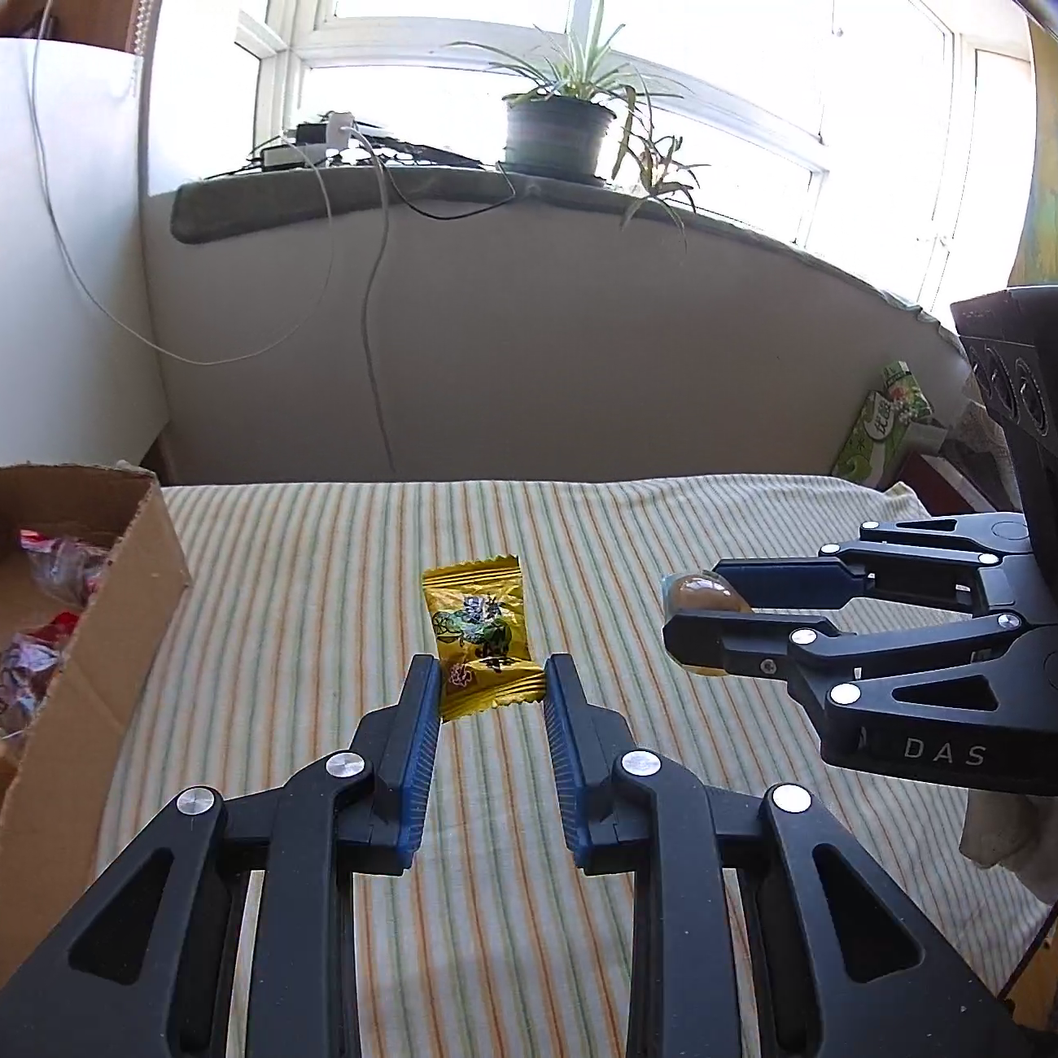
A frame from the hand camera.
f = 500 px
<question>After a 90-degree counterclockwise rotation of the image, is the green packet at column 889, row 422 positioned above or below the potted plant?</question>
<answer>above</answer>
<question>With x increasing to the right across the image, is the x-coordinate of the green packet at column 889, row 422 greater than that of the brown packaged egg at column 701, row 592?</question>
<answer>yes</answer>
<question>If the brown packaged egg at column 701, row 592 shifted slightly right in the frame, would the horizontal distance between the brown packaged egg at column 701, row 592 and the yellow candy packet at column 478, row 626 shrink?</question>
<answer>no</answer>
